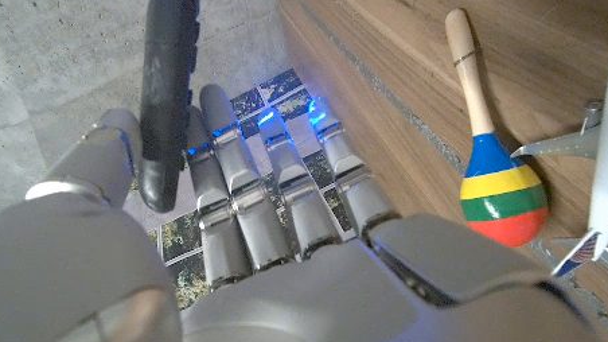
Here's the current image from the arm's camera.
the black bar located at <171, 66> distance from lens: 5 inches
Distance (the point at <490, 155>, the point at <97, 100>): 39 inches
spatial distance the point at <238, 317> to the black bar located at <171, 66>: 4 inches
